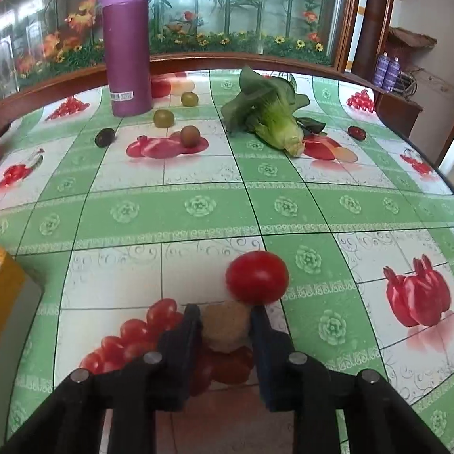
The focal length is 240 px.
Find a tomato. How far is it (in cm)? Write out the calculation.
Position in the image: (257, 278)
Opposite edges: (226, 281), (288, 274)
Size in the image = sqrt((288 - 226)^2 + (281 - 274)^2) = 62 px
Actual size: about 3.3 cm
Depth = focal length * actual size / size in the image = 240 * 3.3 / 62 = 12.8 cm
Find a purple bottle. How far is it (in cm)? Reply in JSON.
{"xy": [129, 87], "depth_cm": 26.0}
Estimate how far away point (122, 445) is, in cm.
4.1
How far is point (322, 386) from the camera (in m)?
0.062
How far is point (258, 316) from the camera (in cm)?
11.0
